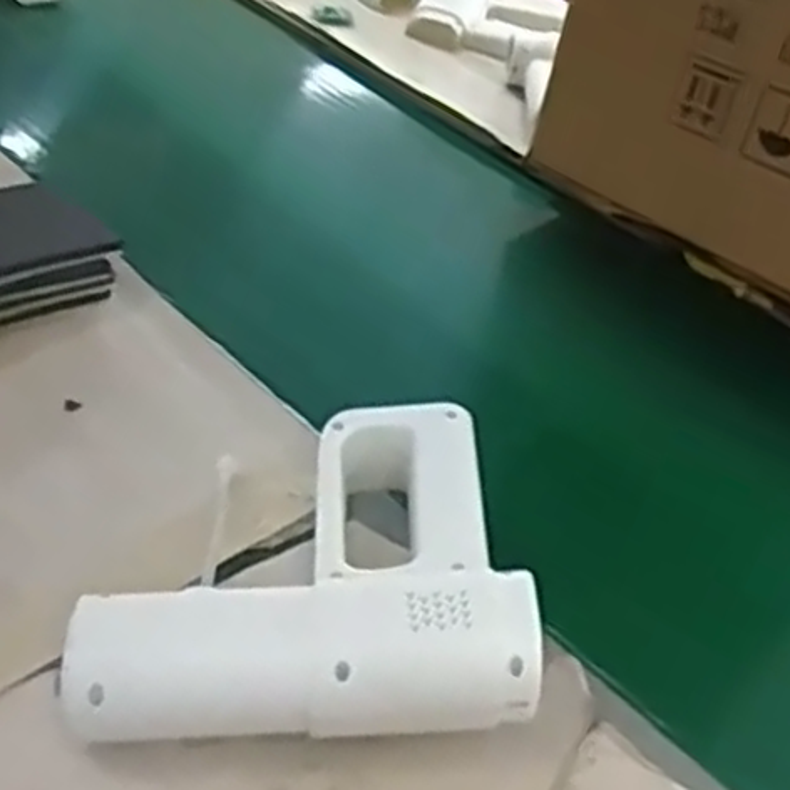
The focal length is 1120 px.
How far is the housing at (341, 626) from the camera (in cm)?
56.2
